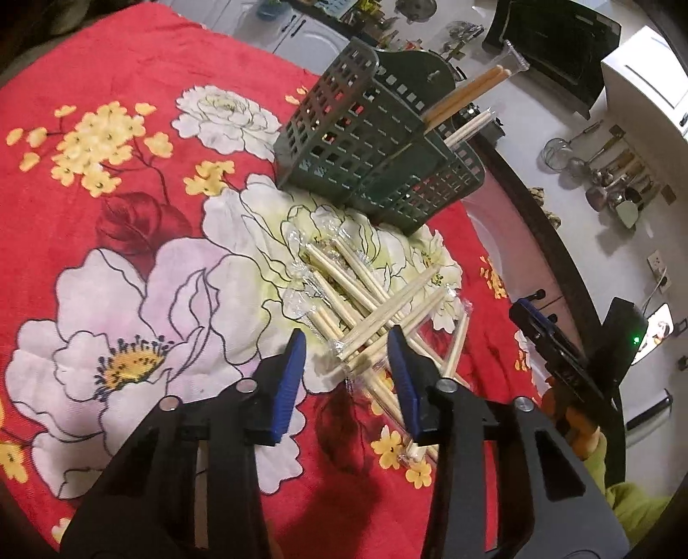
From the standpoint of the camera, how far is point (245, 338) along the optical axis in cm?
11.4

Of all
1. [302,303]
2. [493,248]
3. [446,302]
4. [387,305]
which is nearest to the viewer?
[302,303]

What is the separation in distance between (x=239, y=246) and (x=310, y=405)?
0.09 metres

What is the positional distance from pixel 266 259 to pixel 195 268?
0.04 m

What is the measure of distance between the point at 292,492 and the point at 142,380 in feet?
0.26

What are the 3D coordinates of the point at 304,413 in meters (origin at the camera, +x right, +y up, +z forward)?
(-0.019, -0.067, 0.114)

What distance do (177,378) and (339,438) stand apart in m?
0.08

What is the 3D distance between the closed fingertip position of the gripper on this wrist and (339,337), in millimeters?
22

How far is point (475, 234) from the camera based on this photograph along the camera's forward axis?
502 mm

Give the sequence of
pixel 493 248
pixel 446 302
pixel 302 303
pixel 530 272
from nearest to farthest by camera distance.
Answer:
1. pixel 302 303
2. pixel 446 302
3. pixel 530 272
4. pixel 493 248

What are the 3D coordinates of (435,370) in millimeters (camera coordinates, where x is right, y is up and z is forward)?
(33, -35, 88)

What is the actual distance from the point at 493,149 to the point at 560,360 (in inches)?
22.06

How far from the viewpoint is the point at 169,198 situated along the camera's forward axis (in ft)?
0.40

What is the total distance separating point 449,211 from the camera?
444 millimetres

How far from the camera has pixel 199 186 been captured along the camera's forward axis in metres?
0.14

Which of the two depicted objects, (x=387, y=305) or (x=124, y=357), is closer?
(x=124, y=357)

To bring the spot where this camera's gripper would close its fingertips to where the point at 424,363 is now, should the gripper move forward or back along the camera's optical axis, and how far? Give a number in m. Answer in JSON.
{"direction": "back", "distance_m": 0.039}

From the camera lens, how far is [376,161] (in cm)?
19.7

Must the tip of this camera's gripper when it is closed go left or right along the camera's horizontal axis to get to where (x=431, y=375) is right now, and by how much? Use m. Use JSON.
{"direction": "right", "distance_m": 0.031}

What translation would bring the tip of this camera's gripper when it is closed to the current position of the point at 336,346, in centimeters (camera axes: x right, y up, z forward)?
(-0.4, -0.3, 0.2)

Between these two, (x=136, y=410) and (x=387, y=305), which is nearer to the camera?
(x=136, y=410)

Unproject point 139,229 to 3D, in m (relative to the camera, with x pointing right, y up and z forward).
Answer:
(-0.101, 0.022, 0.102)

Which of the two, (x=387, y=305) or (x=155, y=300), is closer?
(x=155, y=300)

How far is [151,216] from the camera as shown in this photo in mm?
110

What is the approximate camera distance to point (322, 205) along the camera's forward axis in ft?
0.69

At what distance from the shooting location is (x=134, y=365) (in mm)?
75

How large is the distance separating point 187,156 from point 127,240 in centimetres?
7.9
